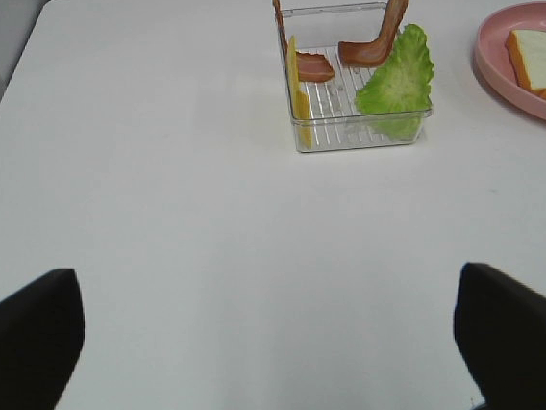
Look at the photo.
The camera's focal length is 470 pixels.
Give me the range from the camera to the spot at pixel (227, 192). Report lengths in centimetres. Use a full sentence.
As far as I can tell, the spot at pixel (227, 192) is 44.9 cm from the camera.
I'm trying to tell which is farther from the camera, the spot at pixel (252, 287) or the spot at pixel (518, 86). Use a full sentence.
Of the two, the spot at pixel (252, 287) and the spot at pixel (518, 86), the farther is the spot at pixel (518, 86).
How far from the camera would you say the spot at pixel (287, 365) is? Report lengths in centimetres. Use a full sentence.
The image puts the spot at pixel (287, 365) at a depth of 35.3 cm.
What's the distance to the spot at pixel (14, 393) from the camera position? Report lengths in centimetres. Use a full sentence.
The distance from the camera to the spot at pixel (14, 393) is 9.3 cm.
What's the depth of the spot at pixel (168, 298) in this frame? Report lengths in centimetres. Use a full sentence.
The camera sees the spot at pixel (168, 298) at a depth of 38.7 cm.
Give the depth of the spot at pixel (332, 41) relative to the camera. Report lengths in centimetres. Use a full sentence.
From the lens, the spot at pixel (332, 41) is about 57.9 cm away.
If I drew a straight line from the spot at pixel (227, 192) to the spot at pixel (168, 298), how long would it be? Report lengths in centimetres. Use a full sentence.
The 3D distance between the spot at pixel (227, 192) and the spot at pixel (168, 298) comes to 11.4 cm.
